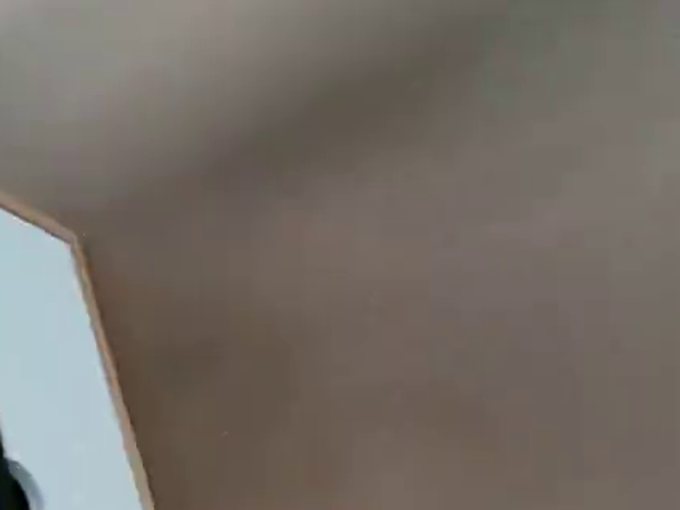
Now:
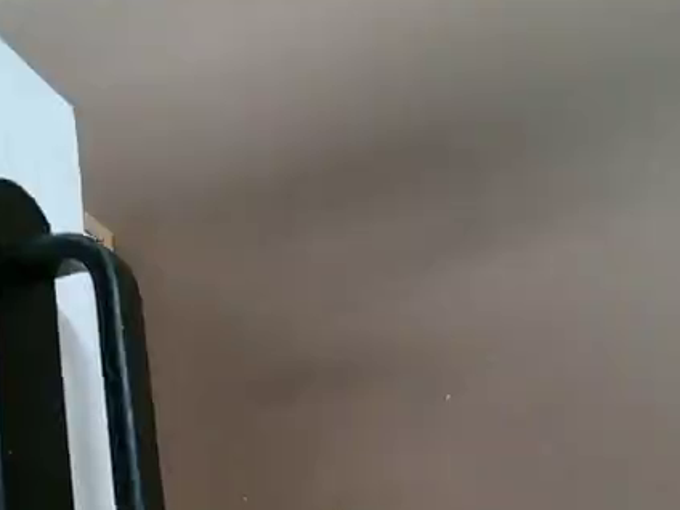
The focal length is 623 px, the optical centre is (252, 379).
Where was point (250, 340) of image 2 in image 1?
[205, 302]
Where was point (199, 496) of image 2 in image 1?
[182, 443]
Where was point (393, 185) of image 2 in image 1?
[305, 145]
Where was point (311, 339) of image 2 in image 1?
[255, 290]
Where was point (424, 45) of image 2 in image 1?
[313, 21]
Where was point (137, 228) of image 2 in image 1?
[98, 226]
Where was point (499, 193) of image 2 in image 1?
[394, 134]
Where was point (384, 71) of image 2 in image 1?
[283, 50]
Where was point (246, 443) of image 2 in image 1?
[214, 390]
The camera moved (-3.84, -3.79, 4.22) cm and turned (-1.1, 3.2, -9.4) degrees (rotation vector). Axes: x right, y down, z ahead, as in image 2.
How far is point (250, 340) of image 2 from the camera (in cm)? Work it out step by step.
Same point in image 1: (205, 302)
Lens distortion: small
With the camera's turn undone = (205, 302) rotated by (1.1, -3.2, 9.4) degrees = (184, 280)
Parallax in x = 184 - 250 = -66 px
Pixels from centre = 184 - 252 = -68 px
Depth = (focal length * move right - pixels from centre * move ahead) / parallax = (623 * (-3.84) - (-68) * 4.22) / (-66) = (-2392.32 - (-286.96)) / (-66) = -2105.36 / (-66) = 31.9 cm
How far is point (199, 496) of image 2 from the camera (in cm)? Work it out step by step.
Same point in image 1: (182, 443)
Lens distortion: small
With the camera's turn undone = (182, 443) rotated by (1.1, -3.2, 9.4) degrees = (138, 416)
Parallax in y = 416 - 496 = -80 px
Pixels from centre = 416 - 379 = 37 px
Depth = (focal length * move down - pixels from centre * move ahead) / parallax = (623 * (-3.79) - 37 * 4.22) / (-80) = (-2361.17 - 156.14) / (-80) = -2517.31 / (-80) = 31.5 cm
